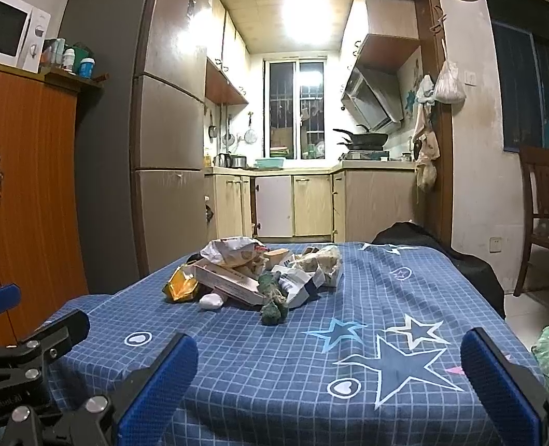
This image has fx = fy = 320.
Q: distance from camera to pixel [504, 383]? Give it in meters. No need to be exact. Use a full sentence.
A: Pixel [504, 383] has a depth from the camera of 0.06m.
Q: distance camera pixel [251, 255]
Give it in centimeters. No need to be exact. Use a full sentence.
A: Looking through the camera, pixel [251, 255] is about 47cm away.
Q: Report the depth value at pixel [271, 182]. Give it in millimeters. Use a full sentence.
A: In camera coordinates, pixel [271, 182] has a depth of 3472mm.
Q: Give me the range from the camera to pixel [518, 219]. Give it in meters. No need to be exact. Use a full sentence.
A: From where the picture was taken, pixel [518, 219] is about 1.48m away.
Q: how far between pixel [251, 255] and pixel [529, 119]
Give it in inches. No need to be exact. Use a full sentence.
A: A straight line from pixel [251, 255] to pixel [529, 119] would be 81in long.
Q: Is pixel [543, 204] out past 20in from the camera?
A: Yes.
